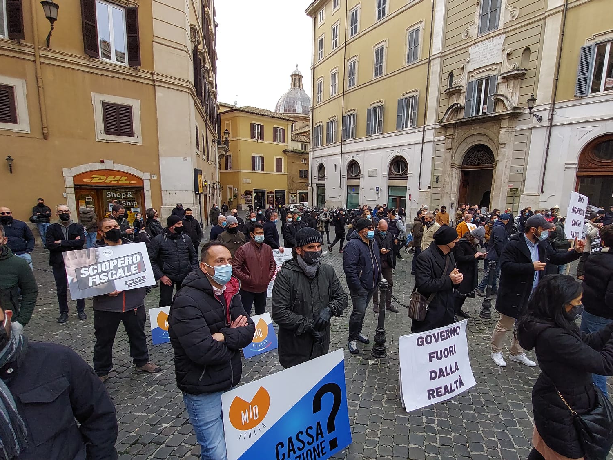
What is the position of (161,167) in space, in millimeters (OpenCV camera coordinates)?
(-6483, -2866, 14941)

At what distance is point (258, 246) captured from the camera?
17.1 feet

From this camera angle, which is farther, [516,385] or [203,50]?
[203,50]

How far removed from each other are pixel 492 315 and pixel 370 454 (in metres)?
4.58

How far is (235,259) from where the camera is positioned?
16.5 ft

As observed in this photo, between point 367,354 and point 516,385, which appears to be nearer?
point 516,385

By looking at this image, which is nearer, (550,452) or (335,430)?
(550,452)

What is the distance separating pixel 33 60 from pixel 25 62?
0.91 feet

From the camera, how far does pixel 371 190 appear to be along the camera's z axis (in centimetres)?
2519

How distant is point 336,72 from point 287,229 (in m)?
24.8

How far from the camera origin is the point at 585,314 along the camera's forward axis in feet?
10.9

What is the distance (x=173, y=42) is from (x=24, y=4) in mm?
4759

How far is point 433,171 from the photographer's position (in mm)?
19979

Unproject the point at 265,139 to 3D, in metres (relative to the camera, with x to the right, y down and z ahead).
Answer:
(-4.66, -11.21, 38.51)

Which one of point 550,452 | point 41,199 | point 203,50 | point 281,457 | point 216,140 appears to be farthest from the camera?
point 216,140

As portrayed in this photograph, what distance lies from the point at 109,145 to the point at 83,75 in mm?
2722

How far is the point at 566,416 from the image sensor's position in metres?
1.83

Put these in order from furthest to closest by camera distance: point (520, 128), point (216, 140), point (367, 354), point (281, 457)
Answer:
point (216, 140), point (520, 128), point (367, 354), point (281, 457)

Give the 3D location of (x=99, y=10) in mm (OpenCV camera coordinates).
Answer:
(-8176, -8889, 13447)

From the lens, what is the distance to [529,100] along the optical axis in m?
14.3

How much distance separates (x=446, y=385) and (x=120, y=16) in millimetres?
17694

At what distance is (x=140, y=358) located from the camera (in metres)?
4.32

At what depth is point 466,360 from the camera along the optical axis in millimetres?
3673
